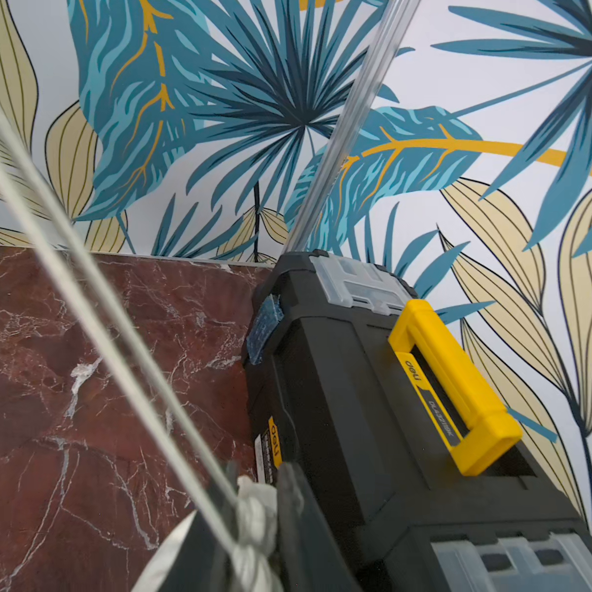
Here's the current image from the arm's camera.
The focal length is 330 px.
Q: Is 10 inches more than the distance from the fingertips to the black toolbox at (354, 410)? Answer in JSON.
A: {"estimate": true}
